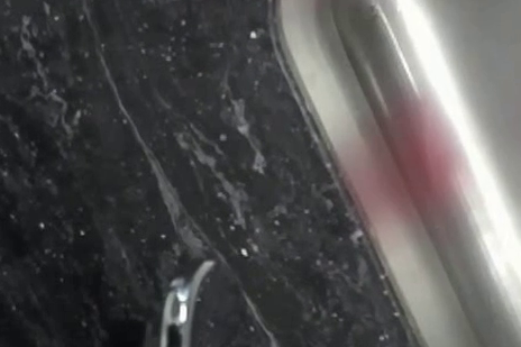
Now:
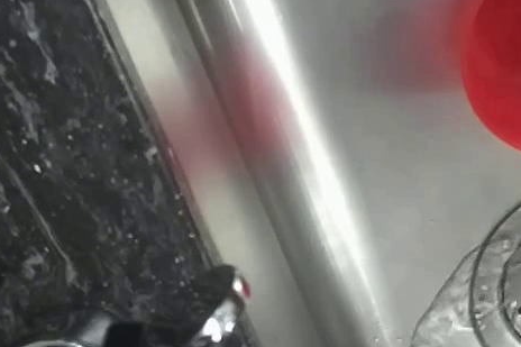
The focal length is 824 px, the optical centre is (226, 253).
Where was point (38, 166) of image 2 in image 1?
[245, 250]
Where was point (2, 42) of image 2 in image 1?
[213, 136]
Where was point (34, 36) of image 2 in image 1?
[243, 130]
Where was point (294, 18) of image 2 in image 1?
[472, 84]
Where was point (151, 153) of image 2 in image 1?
[356, 236]
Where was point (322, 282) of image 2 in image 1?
[505, 345]
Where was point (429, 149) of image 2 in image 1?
out of view
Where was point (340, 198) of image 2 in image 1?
out of view
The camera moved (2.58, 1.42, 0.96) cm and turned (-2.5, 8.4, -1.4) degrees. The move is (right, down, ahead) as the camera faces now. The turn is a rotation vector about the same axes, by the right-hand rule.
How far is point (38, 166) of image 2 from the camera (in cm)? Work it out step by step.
Match in image 1: (245, 250)
Lens distortion: small
Without the rotation = (245, 250) rotated by (2.5, -8.4, 1.4) degrees = (124, 213)
Disparity in x = 124 - 38 = 86 px
Pixels from centre = 124 - 226 = -102 px
Depth = (focal length * move right - pixels from centre * move ahead) / disparity = (824 * 2.58 - (-102) * 0.96) / 86 = (2125.92 - (-97.92)) / 86 = 2223.84 / 86 = 25.9 cm
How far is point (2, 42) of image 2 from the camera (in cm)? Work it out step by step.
Match in image 1: (213, 136)
Lens distortion: small
Without the rotation = (213, 136) rotated by (2.5, -8.4, 1.4) degrees = (94, 95)
Disparity in x = 94 - 2 = 92 px
Pixels from centre = 94 - 226 = -132 px
Depth = (focal length * move right - pixels from centre * move ahead) / disparity = (824 * 2.58 - (-132) * 0.96) / 92 = (2125.92 - (-126.72)) / 92 = 2252.64 / 92 = 24.5 cm
